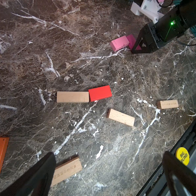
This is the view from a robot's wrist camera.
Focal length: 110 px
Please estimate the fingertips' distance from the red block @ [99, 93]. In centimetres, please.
Distance is 20.5 centimetres.
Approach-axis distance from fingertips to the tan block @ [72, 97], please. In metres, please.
0.174 metres or so.
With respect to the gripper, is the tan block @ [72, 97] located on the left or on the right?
Left, I think.
